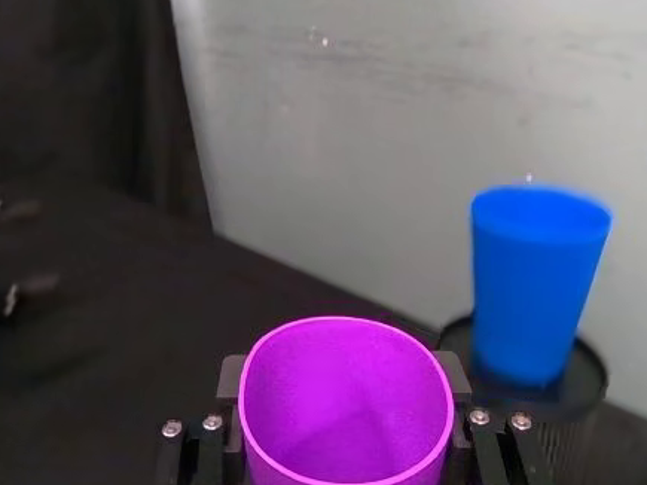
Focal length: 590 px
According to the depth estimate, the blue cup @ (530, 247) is 252 millimetres from the camera.
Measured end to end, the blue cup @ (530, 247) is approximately 98 millimetres.
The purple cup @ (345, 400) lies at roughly 168 millimetres from the camera.
